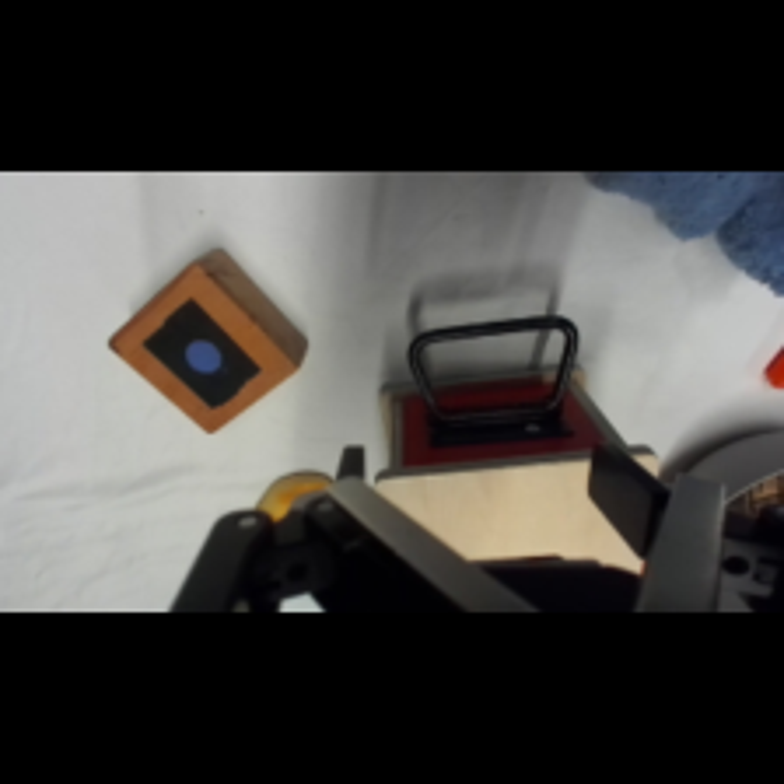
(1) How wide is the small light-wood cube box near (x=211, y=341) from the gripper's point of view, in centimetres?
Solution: 9.6cm
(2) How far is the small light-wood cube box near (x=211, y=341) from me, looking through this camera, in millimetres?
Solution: 272mm
